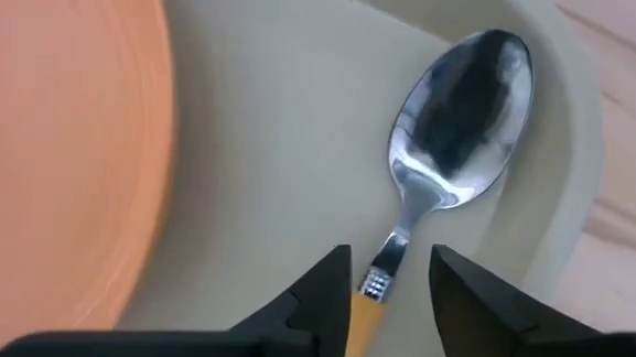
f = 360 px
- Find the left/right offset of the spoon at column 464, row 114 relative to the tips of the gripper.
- right: 2.6 centimeters
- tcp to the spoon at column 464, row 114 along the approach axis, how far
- 2.7 centimeters
